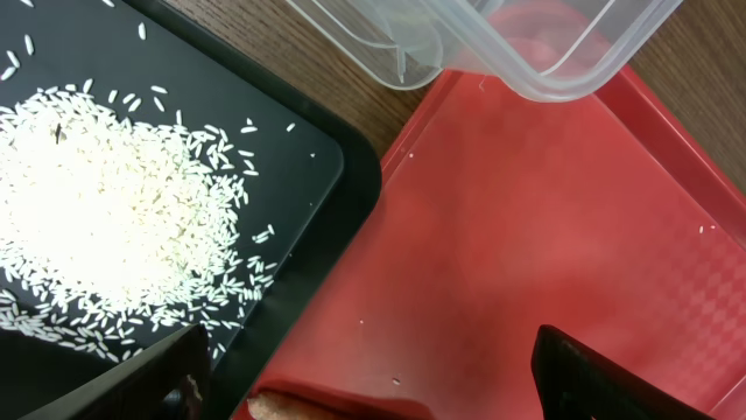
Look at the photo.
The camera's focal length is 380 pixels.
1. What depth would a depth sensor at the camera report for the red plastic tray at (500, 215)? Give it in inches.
8.7 inches
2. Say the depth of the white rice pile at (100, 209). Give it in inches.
6.9 inches
